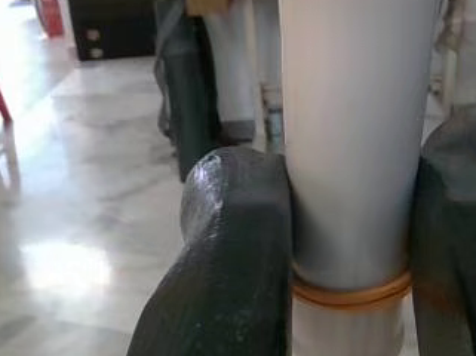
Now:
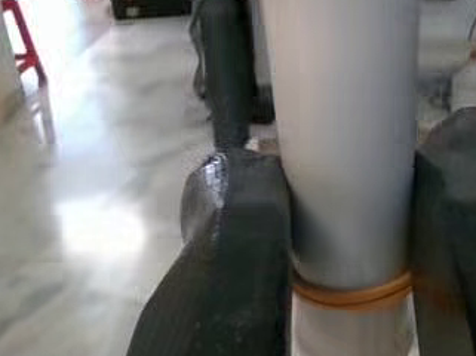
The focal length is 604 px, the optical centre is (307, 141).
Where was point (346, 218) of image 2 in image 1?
moved
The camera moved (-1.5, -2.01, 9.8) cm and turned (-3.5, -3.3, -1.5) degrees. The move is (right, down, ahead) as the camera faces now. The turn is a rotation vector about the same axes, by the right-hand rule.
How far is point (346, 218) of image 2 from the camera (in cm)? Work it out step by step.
In image 1: it moved, so can't triangulate
Depth by eye: about 8.7 cm
